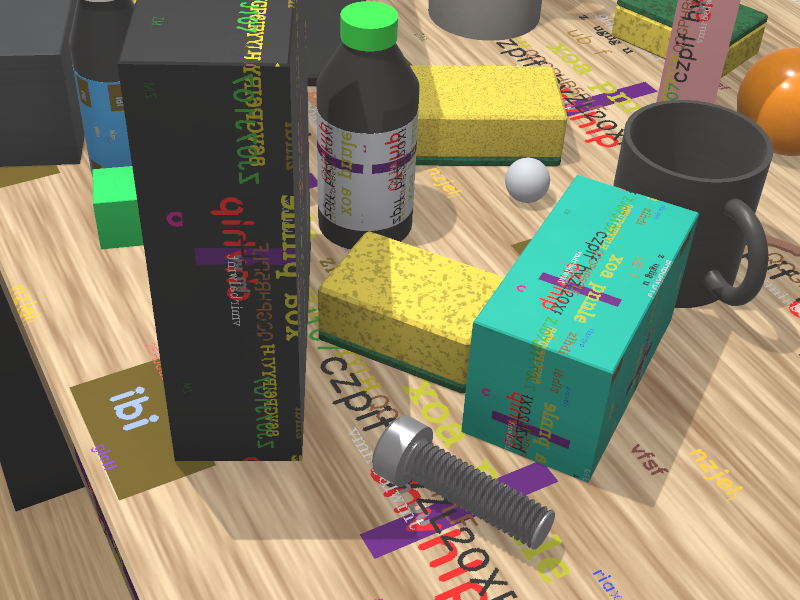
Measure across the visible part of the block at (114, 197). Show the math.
True span ≈ 4.5 cm
Endpoints: (110, 168), (121, 246)
Span in pixels = sqrt((121 - 110)^2 + (246 - 168)^2) = 79 px
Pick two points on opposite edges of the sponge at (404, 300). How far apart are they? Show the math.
True span ≈ 6.5 cm
Endpoints: (383, 363), (422, 249)
Span in pixels = sqrt((422 - 383)^2 + (363 - 249)^2) = 120 px
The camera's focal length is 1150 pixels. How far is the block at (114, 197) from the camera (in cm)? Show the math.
Depth = focal length * true span / span in pixels = 1150 * 4.5 / 79 = 65.5 cm
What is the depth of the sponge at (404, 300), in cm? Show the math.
Depth = focal length * true span / span in pixels = 1150 * 6.5 / 120 = 62.3 cm
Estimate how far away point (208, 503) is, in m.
0.526
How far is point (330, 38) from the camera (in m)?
0.831
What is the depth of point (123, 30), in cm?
62.3
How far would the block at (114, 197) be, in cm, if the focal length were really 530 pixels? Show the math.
Depth = focal length * true span / span in pixels = 530 * 4.5 / 79 = 30.2 cm
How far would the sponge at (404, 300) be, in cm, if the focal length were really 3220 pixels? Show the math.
Depth = focal length * true span / span in pixels = 3220 * 6.5 / 120 = 174.4 cm
